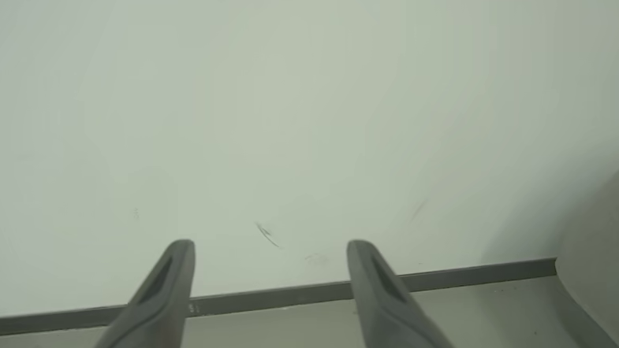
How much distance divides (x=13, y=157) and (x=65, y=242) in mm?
152

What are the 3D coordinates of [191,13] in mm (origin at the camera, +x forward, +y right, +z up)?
(449, -137, 186)

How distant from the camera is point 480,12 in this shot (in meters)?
0.50

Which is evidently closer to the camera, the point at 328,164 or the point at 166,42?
the point at 166,42

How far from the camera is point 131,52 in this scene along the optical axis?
1.502 feet

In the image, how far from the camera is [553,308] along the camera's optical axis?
2.257 feet

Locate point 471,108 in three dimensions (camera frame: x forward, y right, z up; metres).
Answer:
(0.561, 0.224, 0.090)

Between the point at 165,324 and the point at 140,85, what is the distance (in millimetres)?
461

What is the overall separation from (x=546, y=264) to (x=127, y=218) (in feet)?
2.45

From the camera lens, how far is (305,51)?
1.607 ft

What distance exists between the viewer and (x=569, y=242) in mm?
585

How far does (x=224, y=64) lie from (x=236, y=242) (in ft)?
0.92

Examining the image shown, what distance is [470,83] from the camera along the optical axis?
541mm

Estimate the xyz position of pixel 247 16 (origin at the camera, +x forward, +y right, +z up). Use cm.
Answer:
(46.0, -7.3, 18.4)

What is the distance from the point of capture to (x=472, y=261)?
713mm

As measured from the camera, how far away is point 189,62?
474 millimetres

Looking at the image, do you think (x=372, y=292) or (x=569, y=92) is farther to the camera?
(x=569, y=92)

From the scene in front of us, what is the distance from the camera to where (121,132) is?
1.645ft

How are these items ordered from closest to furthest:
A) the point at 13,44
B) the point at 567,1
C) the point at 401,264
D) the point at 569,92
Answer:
the point at 13,44
the point at 567,1
the point at 569,92
the point at 401,264

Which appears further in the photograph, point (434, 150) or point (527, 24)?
point (434, 150)

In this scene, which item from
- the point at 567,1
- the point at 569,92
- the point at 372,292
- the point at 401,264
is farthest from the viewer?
the point at 401,264

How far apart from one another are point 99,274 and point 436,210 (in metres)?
0.56

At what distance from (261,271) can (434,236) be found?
0.982ft
